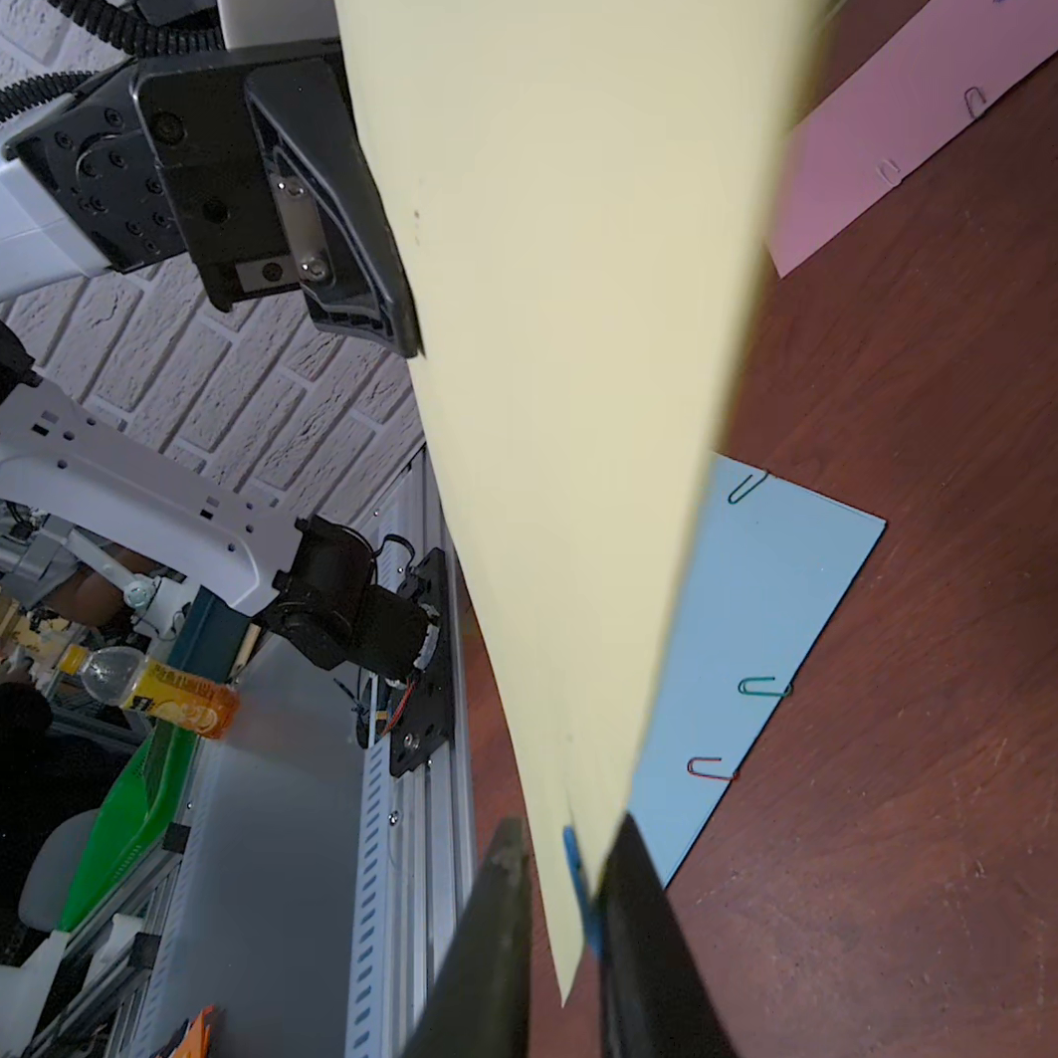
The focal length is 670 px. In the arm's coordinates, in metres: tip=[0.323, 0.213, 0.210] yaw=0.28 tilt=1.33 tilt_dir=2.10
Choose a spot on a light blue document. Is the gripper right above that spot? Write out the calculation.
Light blue document: at (764, 610)
Going straight down, the gripper lands at: (579, 856)
Gap right in the picture ≈ -0.064 m (measured in the arm's xy plane; from this camera angle, the point appears right of the landing spot)
Gap up in the picture ≈ 0.158 m
Picture right, in the arm's axes = (cos(yaw), sin(yaw)) = (cos(0.28), sin(0.28)) = (0.961, 0.276)
Picture up, in the arm's axes = (-sin(yaw), cos(yaw)) = (-0.276, 0.961)
Move = gap right · picture right + gap up · picture up = -0.064 · (0.961, 0.276) + 0.158 · (-0.276, 0.961) = (-0.105, 0.134) m
New position = tip + move = (0.323, 0.213) + (-0.105, 0.134) = (0.218, 0.347) m
Length of the move = √((-0.105)² + 0.134²) = 0.170 m
Lined up (within 0.02 m)? 0.170 ≥ 0.02, so no
